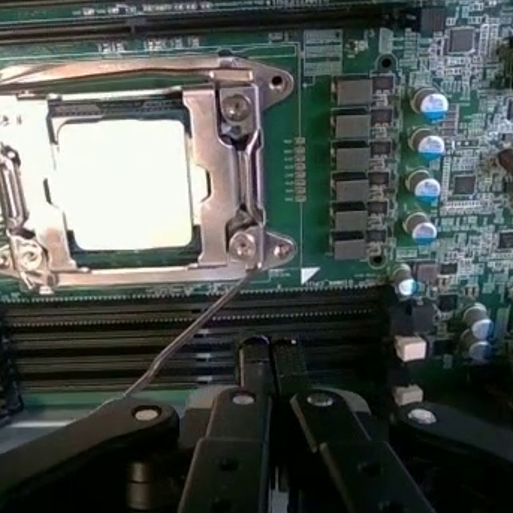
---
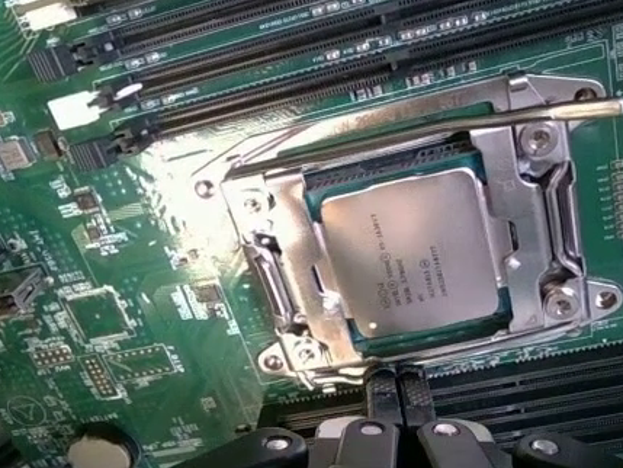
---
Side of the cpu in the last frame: right.
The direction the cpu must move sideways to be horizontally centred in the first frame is right.
